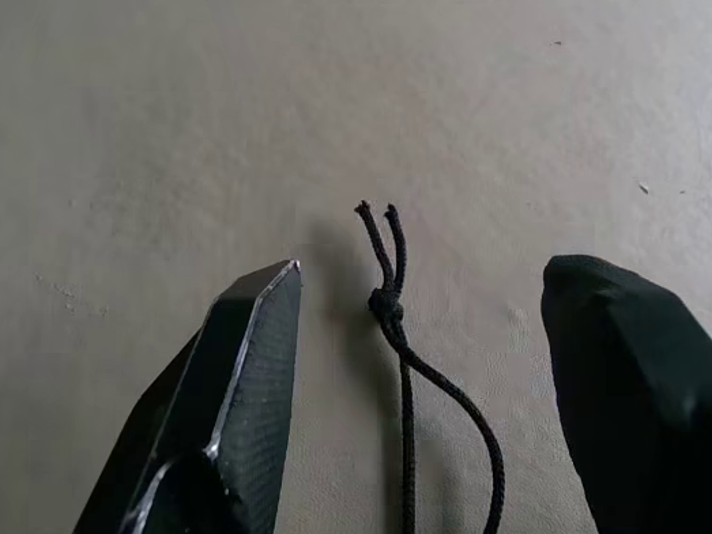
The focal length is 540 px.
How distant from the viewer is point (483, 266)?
0.123m

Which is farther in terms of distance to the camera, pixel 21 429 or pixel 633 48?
pixel 633 48

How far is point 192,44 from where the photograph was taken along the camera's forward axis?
153mm

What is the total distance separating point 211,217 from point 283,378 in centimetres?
4.9

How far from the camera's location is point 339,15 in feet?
0.533

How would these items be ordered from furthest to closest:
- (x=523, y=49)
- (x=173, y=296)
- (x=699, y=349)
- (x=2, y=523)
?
1. (x=523, y=49)
2. (x=173, y=296)
3. (x=2, y=523)
4. (x=699, y=349)

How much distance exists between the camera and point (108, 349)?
11.0cm

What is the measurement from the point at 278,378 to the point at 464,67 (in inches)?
4.31

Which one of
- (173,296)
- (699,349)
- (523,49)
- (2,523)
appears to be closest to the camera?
(699,349)

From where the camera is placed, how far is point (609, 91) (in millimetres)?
152

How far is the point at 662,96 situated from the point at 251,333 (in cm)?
14.3

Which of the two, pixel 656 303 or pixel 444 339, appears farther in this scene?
pixel 444 339

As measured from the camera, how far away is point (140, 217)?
126 millimetres

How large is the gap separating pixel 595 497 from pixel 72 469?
0.287 ft

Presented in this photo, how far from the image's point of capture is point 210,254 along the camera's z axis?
12.3cm

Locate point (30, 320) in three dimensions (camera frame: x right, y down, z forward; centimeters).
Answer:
(-6.7, 1.1, 11.2)

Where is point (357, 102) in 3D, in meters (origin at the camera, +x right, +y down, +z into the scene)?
(0.001, -0.045, 0.147)

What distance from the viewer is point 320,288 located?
11.9 cm

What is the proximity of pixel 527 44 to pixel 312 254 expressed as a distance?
9.8 centimetres

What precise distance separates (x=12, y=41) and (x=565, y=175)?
0.156 metres

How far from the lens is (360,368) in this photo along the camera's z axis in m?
0.110

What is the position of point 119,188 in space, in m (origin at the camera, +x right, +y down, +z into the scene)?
(-0.057, -0.019, 0.130)
